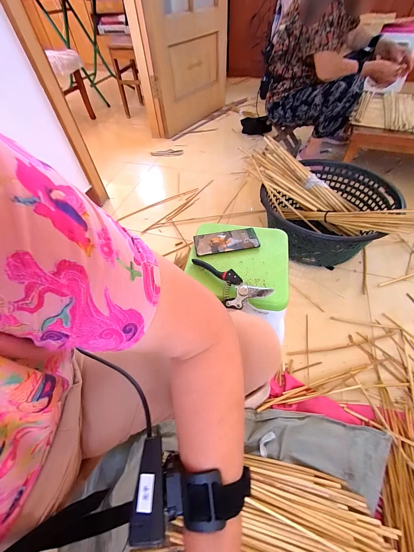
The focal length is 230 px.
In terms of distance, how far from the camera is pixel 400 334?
0.750 metres

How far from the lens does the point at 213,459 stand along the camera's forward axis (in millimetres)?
186

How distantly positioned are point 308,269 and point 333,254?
112mm

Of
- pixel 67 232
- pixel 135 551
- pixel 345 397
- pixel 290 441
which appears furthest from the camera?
pixel 345 397

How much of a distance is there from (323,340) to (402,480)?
34.8 cm

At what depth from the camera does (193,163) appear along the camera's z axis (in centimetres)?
156.6

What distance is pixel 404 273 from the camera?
894 millimetres

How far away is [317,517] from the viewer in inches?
18.71

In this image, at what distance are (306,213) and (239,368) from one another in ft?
3.010

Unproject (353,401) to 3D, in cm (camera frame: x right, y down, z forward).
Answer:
(41.3, 35.4, 64.8)

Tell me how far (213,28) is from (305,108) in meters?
1.239

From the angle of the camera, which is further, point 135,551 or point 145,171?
point 145,171

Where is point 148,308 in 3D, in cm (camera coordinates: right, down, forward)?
(-4.0, 2.2, 15.5)

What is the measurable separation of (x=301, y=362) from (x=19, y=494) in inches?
26.93

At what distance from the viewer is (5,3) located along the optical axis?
2.355ft

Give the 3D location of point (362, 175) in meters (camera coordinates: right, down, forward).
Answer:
(0.657, -0.427, 0.970)

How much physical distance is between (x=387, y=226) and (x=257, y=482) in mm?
810

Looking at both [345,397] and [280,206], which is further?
[280,206]

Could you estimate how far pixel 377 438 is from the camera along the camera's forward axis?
0.563m

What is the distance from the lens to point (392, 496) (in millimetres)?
509

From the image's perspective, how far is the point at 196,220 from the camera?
1.132 metres

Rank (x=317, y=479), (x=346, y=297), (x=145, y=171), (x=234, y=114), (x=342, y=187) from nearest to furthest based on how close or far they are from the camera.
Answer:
1. (x=317, y=479)
2. (x=346, y=297)
3. (x=342, y=187)
4. (x=145, y=171)
5. (x=234, y=114)

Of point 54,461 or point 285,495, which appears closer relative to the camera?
point 54,461
